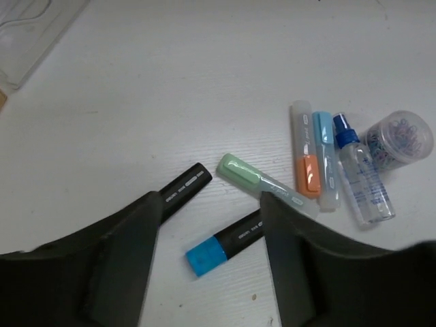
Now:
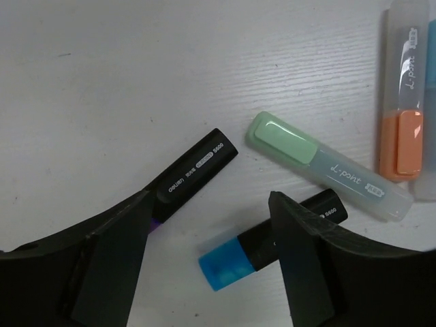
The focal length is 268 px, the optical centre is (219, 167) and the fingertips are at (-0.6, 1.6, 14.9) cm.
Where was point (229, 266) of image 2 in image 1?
[209, 256]
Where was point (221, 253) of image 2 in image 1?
[202, 247]
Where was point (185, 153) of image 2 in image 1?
[178, 177]
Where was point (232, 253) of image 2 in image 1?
[211, 247]
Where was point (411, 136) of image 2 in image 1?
[313, 169]
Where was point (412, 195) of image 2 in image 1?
[319, 206]
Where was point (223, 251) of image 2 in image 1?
[204, 246]
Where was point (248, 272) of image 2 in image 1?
[222, 260]
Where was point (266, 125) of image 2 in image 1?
[230, 161]
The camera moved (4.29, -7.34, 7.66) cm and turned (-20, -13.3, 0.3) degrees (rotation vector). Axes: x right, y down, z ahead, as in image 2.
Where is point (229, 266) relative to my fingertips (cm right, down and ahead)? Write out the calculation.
Match in image 1: (209, 256)
Lens distortion: small
Corrected for the turn = (209, 256) rotated by (20, 13.3, -0.3) degrees = (272, 160)
Shift in y = 160 - 266 = -106 px
Pixels from centre = 160 - 167 = -7 px
Depth = (focal length · move down - pixels from centre · move ahead) / shift = (268 · (-7.34) - (-7) · 7.66) / (-106) = (-1967.12 - (-53.62)) / (-106) = -1913.5 / (-106) = 18.1 cm
Right of the camera = (x - centre x) · depth / focal length = (229 - 219) · 18.1 / 268 = 0.7 cm
Down from the camera = (y - centre y) · depth / focal length = (266 - 167) · 18.1 / 268 = 6.7 cm
Offset = (right, down, depth) - fingertips = (0.7, 6.7, 18.1) - (-0.6, 1.6, 14.9) = (1.3, 5.1, 3.2) cm
Between the fingers? no
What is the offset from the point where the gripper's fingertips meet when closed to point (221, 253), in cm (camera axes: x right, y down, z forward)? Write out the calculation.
Match in image 1: (202, 247)
Lens distortion: small
Corrected for the turn = (202, 247) rotated by (20, 13.3, -0.3) degrees = (265, 151)
Shift in y = 151 - 253 = -102 px
Pixels from centre = 151 - 167 = -16 px
Depth = (focal length · move down - pixels from centre · move ahead) / shift = (268 · (-7.34) - (-16) · 7.66) / (-102) = (-1967.12 - (-122.56)) / (-102) = -1844.56 / (-102) = 18.1 cm
Right of the camera = (x - centre x) · depth / focal length = (221 - 219) · 18.1 / 268 = 0.1 cm
Down from the camera = (y - centre y) · depth / focal length = (253 - 167) · 18.1 / 268 = 5.8 cm
Offset = (right, down, depth) - fingertips = (0.1, 5.8, 18.1) - (-0.6, 1.6, 14.9) = (0.7, 4.2, 3.2) cm
Between the fingers? no
